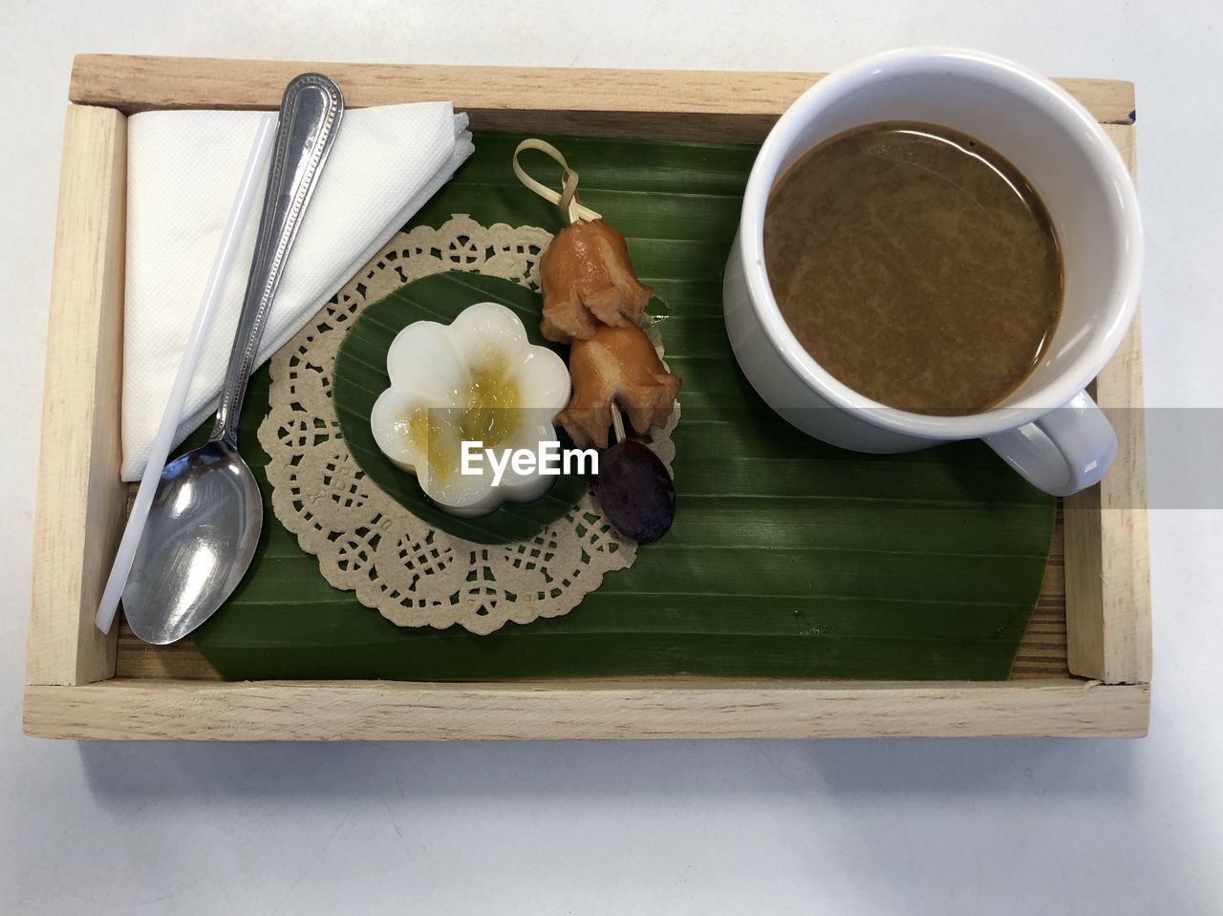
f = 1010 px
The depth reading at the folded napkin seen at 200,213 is 27.2 cm.
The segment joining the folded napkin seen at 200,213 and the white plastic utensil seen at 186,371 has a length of 4.3 cm.
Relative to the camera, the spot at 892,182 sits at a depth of 25.0 cm.
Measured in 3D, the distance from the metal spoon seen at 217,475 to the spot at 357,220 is 7.8 cm.
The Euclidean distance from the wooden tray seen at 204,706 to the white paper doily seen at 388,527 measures 6.4 cm.
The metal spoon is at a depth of 27.1 cm.
